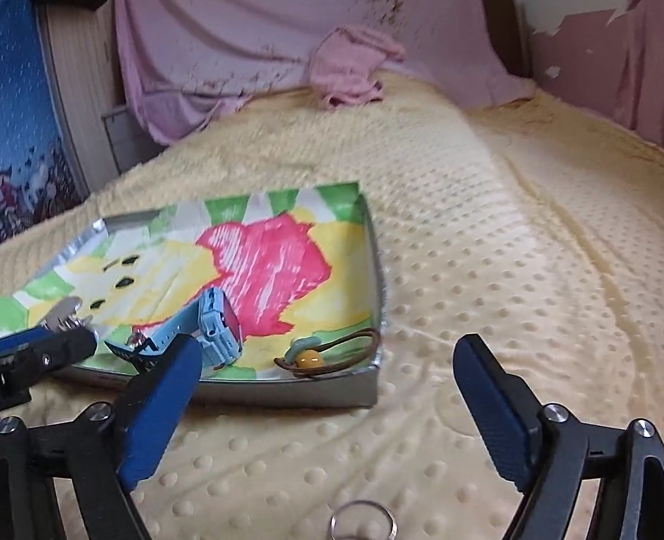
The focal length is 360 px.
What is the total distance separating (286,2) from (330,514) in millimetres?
1684

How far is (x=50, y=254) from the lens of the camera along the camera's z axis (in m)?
0.373

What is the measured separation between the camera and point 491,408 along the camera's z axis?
8.3cm

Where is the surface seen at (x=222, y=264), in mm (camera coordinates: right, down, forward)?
(-109, -5, 341)

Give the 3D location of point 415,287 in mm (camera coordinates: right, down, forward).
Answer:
(66, 14, 277)

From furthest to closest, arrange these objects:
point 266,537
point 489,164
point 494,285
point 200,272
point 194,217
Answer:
point 489,164 > point 194,217 > point 200,272 > point 494,285 > point 266,537

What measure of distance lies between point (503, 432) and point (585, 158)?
79.6 cm

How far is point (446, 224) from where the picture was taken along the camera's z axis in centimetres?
34.3

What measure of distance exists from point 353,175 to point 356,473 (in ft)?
1.361

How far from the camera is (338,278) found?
11.92 inches

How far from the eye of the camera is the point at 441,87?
1113mm

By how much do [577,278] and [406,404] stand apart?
284 mm

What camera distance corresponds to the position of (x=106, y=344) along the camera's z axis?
22.7 cm

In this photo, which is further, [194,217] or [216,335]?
[194,217]

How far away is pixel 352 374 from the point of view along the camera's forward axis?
0.175m

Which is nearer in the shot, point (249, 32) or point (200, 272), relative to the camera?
point (200, 272)

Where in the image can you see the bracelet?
[322,356]

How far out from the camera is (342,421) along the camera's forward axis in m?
0.184
